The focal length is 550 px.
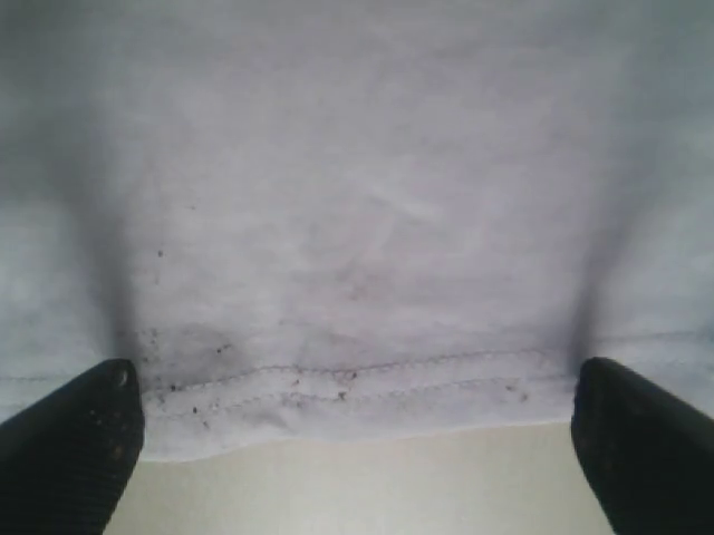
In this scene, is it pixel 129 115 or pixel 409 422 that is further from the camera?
pixel 409 422

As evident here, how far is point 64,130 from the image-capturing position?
0.11 meters

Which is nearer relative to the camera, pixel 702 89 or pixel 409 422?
pixel 702 89

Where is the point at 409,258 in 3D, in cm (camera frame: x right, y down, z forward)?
(1.2, 0.3, 12.4)

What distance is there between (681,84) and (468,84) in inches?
1.67

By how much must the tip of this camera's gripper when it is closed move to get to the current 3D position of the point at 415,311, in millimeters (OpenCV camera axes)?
(12, -19, 8)

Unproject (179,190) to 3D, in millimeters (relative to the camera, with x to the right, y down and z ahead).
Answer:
(-38, -12, 118)

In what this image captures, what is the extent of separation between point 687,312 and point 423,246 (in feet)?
0.21

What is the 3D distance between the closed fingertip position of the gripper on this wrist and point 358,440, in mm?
26

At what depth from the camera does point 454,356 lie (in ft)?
0.43

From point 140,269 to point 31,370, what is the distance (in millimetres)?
39

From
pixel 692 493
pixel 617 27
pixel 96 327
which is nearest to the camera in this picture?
pixel 692 493

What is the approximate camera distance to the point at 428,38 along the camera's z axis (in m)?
0.11

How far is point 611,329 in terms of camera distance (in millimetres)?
130

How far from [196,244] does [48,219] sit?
3.2cm

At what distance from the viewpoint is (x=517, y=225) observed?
0.12 meters

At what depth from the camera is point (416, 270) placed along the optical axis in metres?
0.12

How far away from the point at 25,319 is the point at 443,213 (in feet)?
0.32

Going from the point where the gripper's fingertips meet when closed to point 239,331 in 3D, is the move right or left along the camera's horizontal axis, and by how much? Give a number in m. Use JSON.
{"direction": "left", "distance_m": 0.029}

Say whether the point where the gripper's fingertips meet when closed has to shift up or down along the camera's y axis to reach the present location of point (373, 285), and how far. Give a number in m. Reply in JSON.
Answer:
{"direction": "up", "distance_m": 0.025}

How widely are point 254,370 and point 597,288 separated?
0.08m

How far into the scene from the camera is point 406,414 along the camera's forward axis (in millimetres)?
137

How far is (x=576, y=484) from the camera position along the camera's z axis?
14.5 centimetres

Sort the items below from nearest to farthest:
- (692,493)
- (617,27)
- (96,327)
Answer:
(692,493) → (617,27) → (96,327)

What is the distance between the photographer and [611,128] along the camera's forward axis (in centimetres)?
11.4

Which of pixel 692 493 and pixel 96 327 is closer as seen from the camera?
pixel 692 493

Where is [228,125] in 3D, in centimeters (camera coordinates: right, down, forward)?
(-2.6, -2.5, 11.4)
